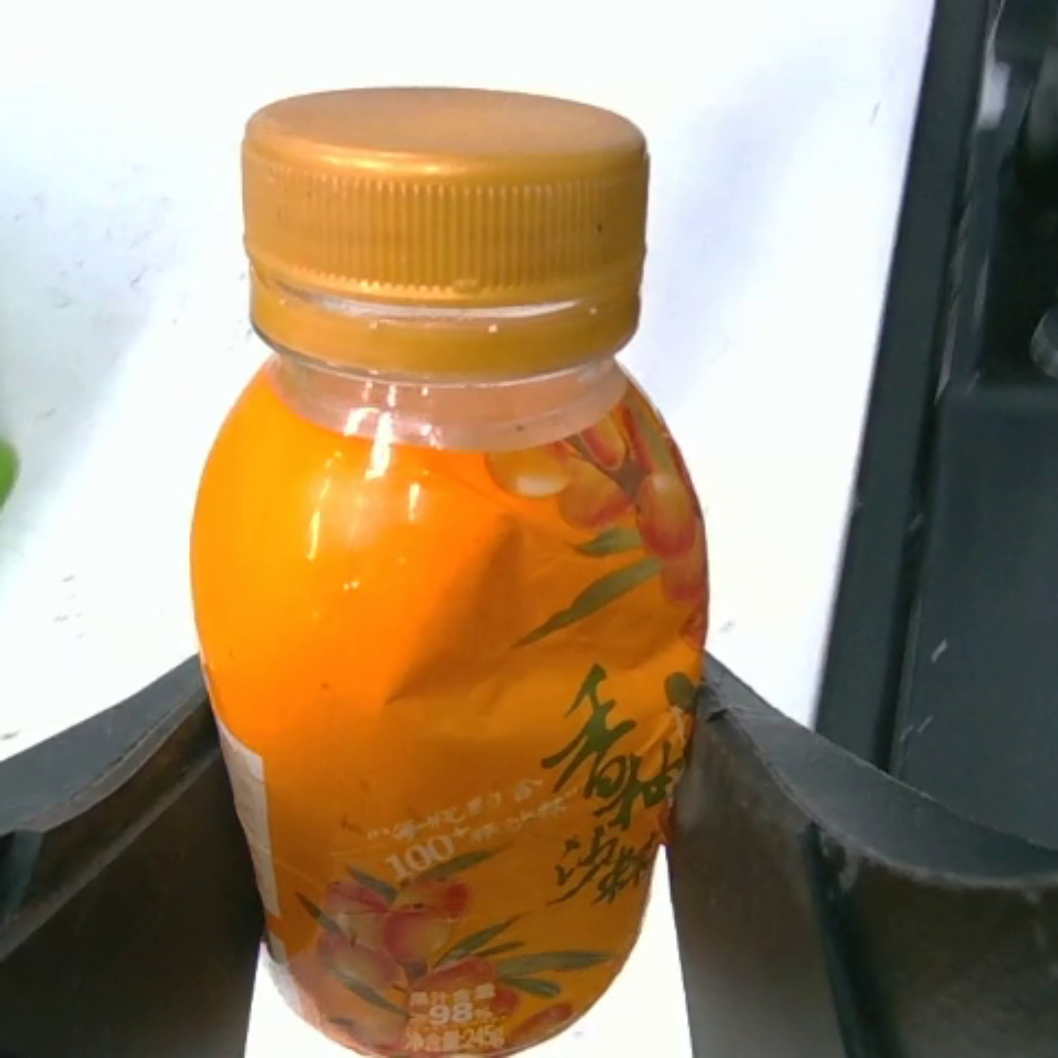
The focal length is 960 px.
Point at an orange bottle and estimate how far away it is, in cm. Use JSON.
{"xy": [450, 552], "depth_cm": 8.7}
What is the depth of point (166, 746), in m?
0.095
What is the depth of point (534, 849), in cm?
10.7
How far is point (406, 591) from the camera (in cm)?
8.8
